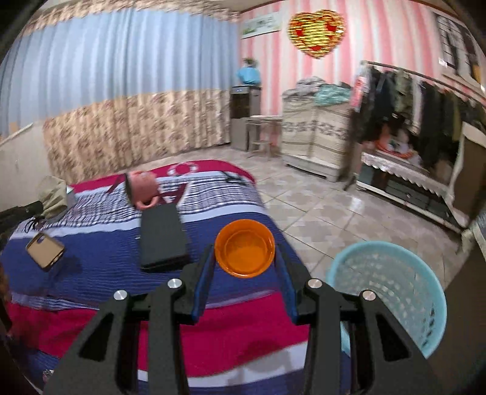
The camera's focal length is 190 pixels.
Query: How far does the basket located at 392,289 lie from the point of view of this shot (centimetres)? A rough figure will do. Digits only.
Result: 27
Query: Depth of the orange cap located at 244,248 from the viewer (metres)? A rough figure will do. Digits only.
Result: 0.12
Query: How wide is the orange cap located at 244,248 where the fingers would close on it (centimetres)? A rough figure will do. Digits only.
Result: 4
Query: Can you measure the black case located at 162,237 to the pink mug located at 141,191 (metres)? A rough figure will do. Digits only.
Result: 0.15
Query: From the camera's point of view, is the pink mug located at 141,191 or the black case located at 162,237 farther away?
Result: pink mug
